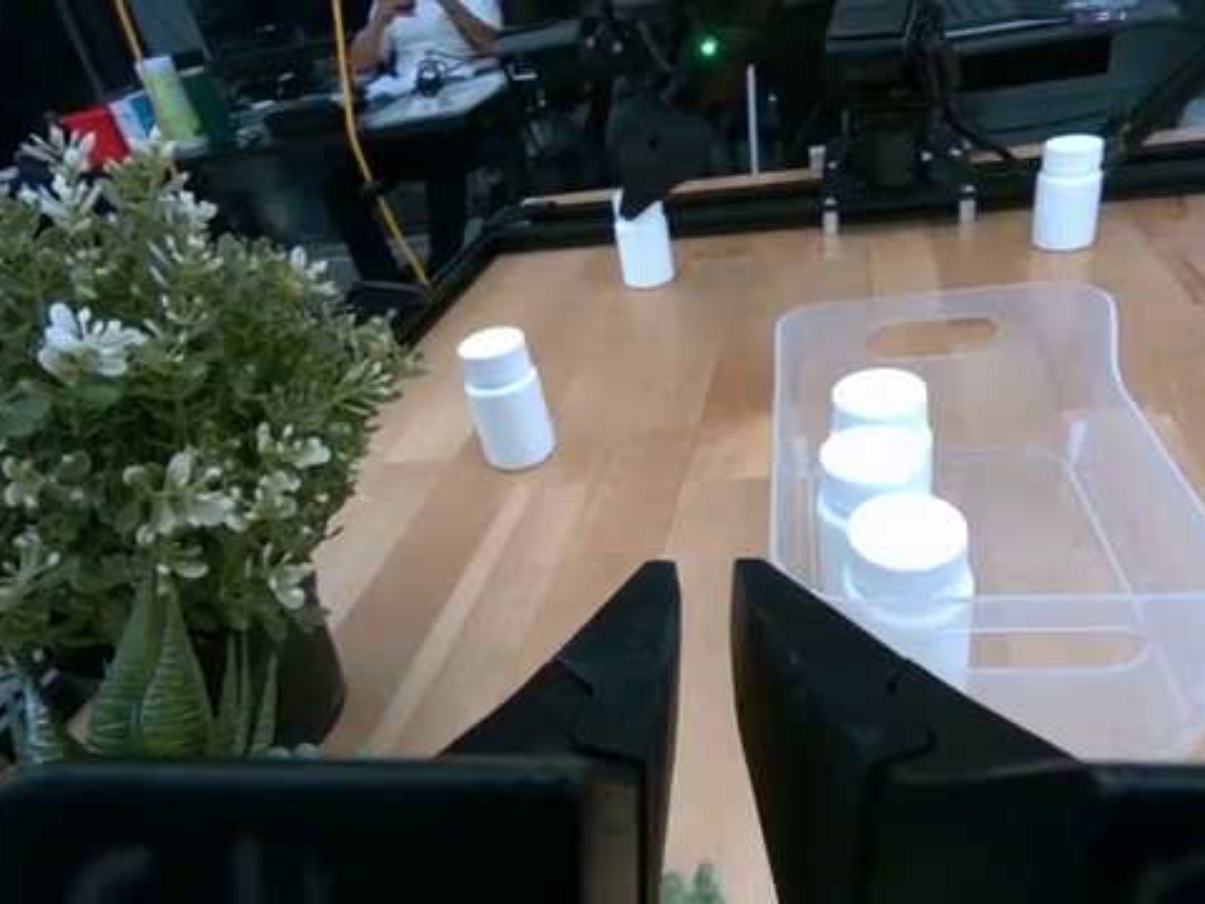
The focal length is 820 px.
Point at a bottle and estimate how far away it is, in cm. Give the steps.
Position in the image: (493, 355)
Endpoints: (485, 330), (526, 467)
Size in pixels = √((526 − 485)² + (467 − 330)²) = 143 px
Physical size ≈ 7.9 cm
Depth = focal length × physical size ÷ size in pixels = 820 × 7.9 ÷ 143 = 45.3 cm
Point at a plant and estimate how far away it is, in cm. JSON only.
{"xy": [109, 387], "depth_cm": 20.2}
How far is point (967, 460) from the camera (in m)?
0.40
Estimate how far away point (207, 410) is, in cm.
22.5
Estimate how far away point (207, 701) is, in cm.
20.6
